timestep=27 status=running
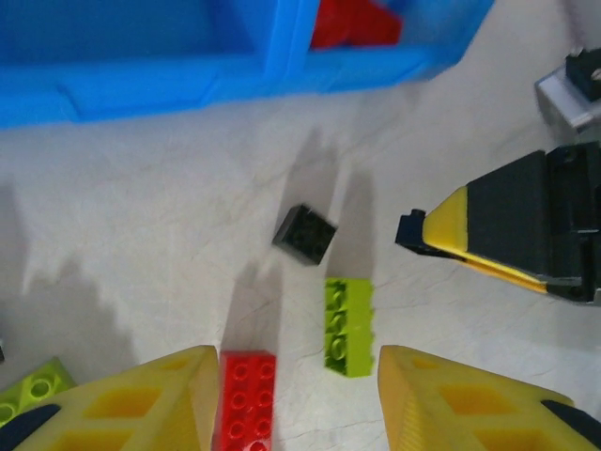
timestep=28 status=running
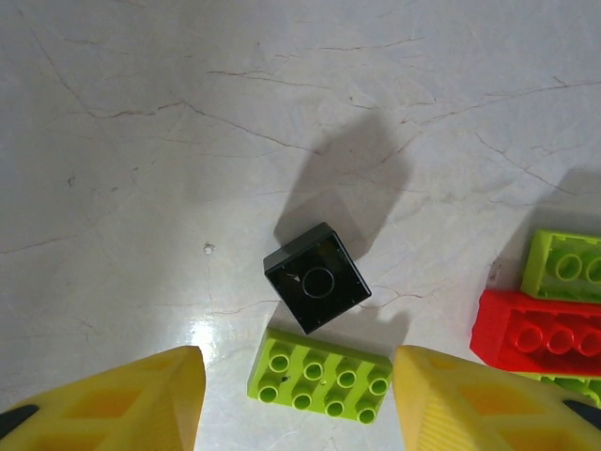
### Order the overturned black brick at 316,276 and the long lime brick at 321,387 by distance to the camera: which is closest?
The overturned black brick.

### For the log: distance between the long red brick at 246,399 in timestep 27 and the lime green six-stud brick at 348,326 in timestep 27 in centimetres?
7.7 centimetres.

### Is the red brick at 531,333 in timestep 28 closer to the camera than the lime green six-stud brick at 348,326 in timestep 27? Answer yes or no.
Yes.

